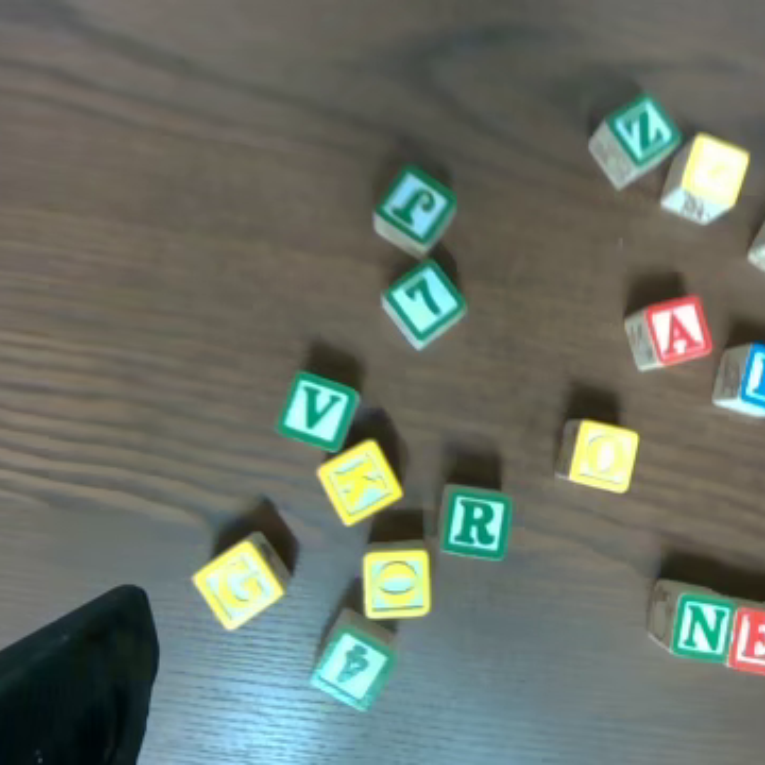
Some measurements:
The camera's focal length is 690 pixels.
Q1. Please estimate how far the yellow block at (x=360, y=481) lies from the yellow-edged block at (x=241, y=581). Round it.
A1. 7 centimeters

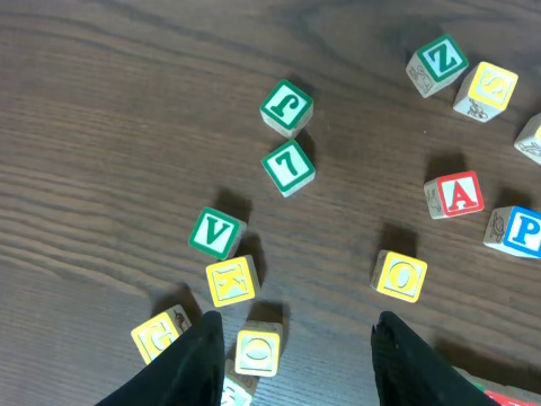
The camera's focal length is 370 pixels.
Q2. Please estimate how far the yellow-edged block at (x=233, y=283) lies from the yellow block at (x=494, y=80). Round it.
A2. 24 centimeters

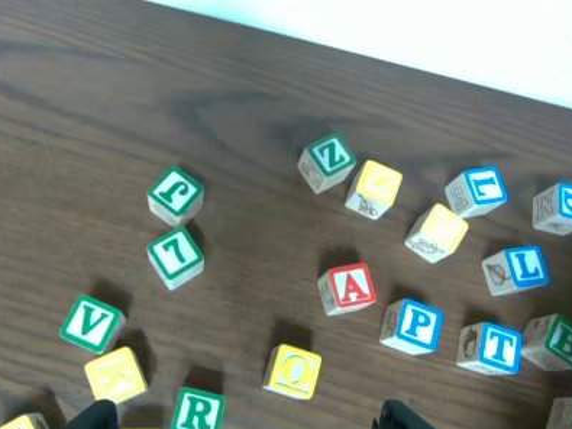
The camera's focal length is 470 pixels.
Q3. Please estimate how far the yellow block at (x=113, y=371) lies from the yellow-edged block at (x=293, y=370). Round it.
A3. 12 centimeters

